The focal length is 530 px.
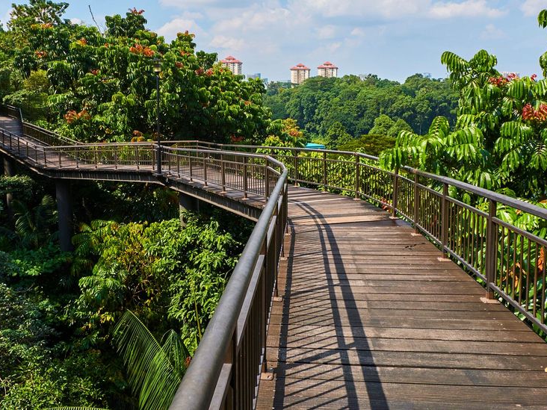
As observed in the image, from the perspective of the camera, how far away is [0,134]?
2875 cm

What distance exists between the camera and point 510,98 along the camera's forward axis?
8.30m

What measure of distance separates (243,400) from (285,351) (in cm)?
170

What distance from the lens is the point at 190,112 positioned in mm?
25937

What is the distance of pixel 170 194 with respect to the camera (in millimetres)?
24313

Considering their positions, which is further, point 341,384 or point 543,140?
point 543,140

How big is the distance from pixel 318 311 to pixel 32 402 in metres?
8.62

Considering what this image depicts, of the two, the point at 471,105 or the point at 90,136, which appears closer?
the point at 471,105

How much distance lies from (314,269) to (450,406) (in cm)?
343

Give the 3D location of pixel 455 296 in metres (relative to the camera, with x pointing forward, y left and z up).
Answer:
(5.45, -1.88, -0.94)

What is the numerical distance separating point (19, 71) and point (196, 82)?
16434mm

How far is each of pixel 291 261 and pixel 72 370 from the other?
32.9 ft

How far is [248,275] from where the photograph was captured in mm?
2197

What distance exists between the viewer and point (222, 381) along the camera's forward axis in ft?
5.77

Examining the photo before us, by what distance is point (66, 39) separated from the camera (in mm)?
30388

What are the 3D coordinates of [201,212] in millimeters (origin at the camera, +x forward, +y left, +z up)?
(19488, 2621, -272)

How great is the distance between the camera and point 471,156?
7.79 metres

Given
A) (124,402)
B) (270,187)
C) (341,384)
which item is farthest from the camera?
(124,402)

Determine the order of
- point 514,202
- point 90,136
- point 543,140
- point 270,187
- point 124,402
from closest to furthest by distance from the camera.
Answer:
point 514,202 < point 543,140 < point 270,187 < point 124,402 < point 90,136

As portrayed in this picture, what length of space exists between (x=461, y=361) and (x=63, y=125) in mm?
28528

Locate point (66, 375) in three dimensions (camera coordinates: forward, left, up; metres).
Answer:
(13.23, 5.08, -4.18)

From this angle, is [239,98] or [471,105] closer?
[471,105]

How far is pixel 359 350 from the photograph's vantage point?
4.12 meters
